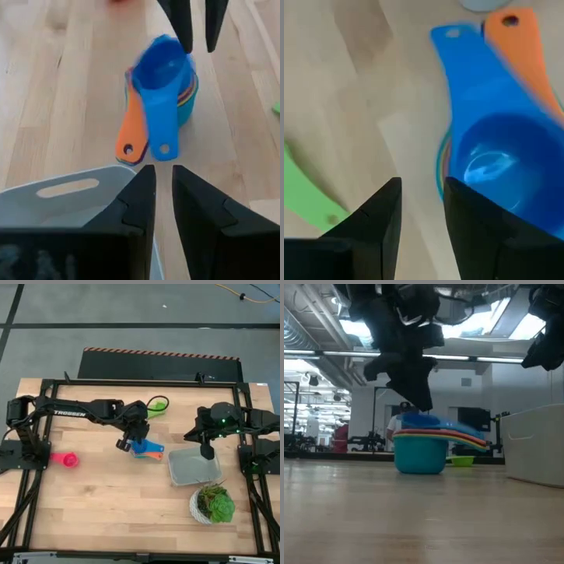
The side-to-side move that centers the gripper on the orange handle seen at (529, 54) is 6 cm right.
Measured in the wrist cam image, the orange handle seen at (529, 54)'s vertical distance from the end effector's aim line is 5 cm up.
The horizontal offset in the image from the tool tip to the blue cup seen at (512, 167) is 6 cm right.
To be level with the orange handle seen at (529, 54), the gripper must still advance 5 cm.
